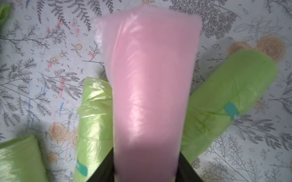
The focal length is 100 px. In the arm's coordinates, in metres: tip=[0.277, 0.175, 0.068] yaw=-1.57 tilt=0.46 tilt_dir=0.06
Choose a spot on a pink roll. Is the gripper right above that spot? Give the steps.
Pink roll: pixel (150, 78)
Spot straight below the gripper: (146, 127)
Error right in the picture ~ 0.004 m
Error up in the picture ~ 0.057 m
Picture right, in the arm's axes = (cos(yaw), sin(yaw)) = (cos(-1.57), sin(-1.57)) = (0.001, -1.000)
Picture up, in the arm's axes = (-sin(yaw), cos(yaw)) = (1.000, 0.001)
Move = error right * picture right + error up * picture up = 0.004 * (0.001, -1.000) + 0.057 * (1.000, 0.001) = (0.057, -0.004) m
New position = tip + move = (0.277, 0.175) + (0.057, -0.004) = (0.334, 0.171) m
Length of the move = sqrt(0.057**2 + (-0.004)**2) = 0.057 m
Lined up (within 0.02 m)? 0.057 >= 0.02, so no
